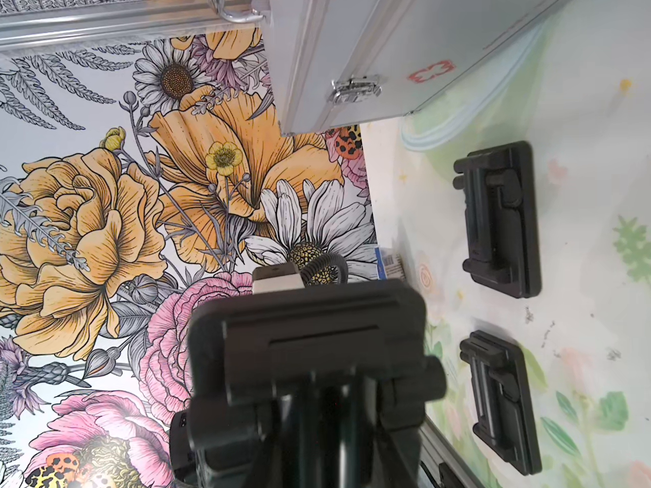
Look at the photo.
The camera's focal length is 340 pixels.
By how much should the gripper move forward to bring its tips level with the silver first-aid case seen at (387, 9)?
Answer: Looks like 5.3 inches.
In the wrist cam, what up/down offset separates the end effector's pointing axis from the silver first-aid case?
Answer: Just 4.4 inches up.
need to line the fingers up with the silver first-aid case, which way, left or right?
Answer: Confirmed: right.
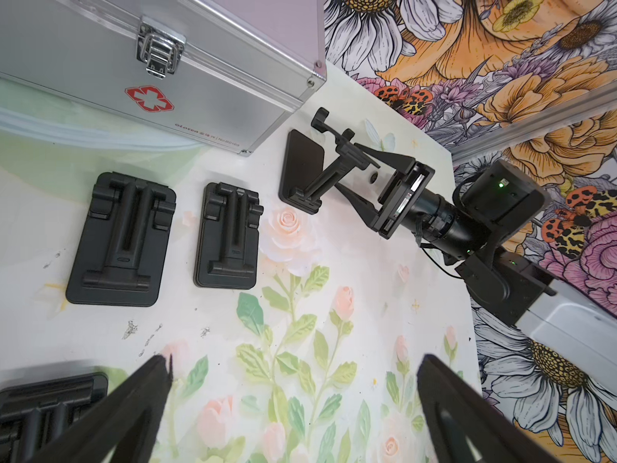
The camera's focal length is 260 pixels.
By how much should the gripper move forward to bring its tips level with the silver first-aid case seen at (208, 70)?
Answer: Looks like 7.3 inches.
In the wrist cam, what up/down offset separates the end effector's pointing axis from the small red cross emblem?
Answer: Just 3.0 inches up.
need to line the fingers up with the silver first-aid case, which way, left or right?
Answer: Confirmed: left.
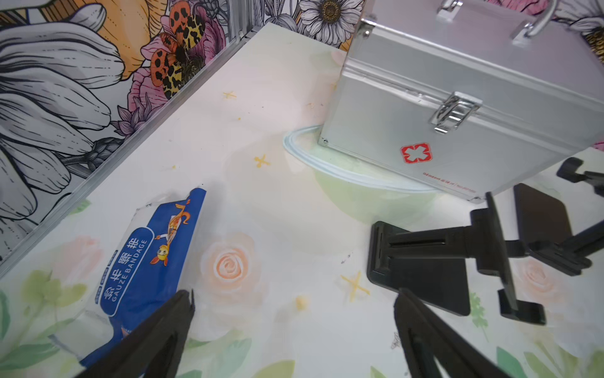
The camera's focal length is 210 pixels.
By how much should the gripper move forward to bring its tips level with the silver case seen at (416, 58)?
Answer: Looks like 6.4 inches.
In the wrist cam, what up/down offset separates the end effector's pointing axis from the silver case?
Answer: Just 3.8 inches up.
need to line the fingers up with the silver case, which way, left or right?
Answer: Confirmed: right.
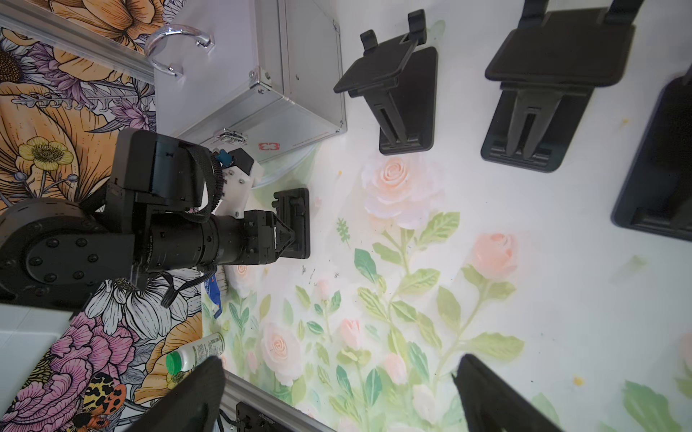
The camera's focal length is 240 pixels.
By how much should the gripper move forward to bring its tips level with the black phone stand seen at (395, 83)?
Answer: Looks like 7.3 inches.
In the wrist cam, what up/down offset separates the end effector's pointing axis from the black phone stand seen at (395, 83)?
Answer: Just 3.8 inches up.
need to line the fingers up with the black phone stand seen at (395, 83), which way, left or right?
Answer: Confirmed: right.
